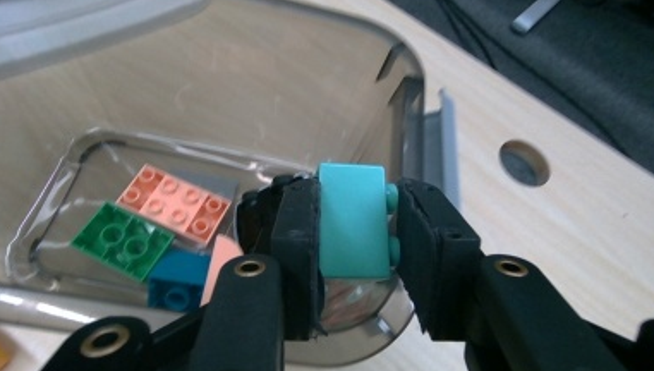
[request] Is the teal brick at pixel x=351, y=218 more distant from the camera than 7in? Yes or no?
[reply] No.
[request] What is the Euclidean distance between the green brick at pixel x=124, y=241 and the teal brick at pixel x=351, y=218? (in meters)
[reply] 0.176m.
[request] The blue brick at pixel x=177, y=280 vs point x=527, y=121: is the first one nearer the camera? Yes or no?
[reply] Yes.
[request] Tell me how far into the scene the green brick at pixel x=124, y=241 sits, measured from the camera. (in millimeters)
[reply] 220mm.
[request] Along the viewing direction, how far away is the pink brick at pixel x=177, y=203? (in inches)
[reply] 9.4in.
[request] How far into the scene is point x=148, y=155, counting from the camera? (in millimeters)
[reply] 276mm.
